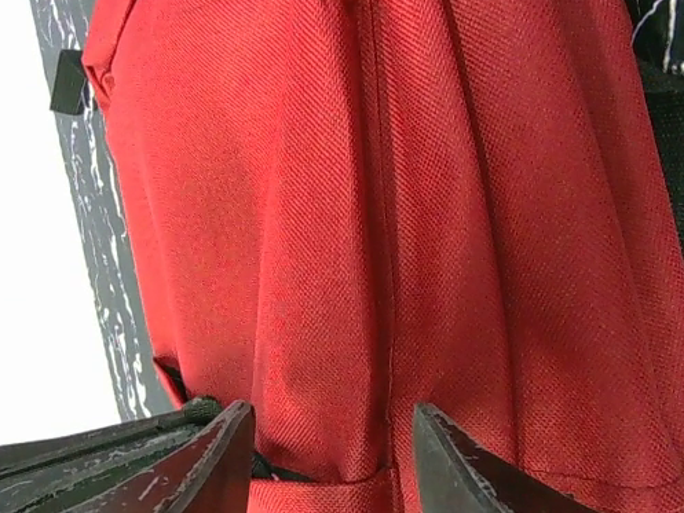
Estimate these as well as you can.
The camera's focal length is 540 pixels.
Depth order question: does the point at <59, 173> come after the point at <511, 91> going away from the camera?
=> yes
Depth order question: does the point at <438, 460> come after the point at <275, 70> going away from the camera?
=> no
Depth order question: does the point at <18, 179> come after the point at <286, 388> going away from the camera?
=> yes
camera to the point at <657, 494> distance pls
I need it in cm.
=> 13.2 cm
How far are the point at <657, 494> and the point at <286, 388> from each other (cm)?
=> 10.3 cm
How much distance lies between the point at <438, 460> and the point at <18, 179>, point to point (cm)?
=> 67.0 cm
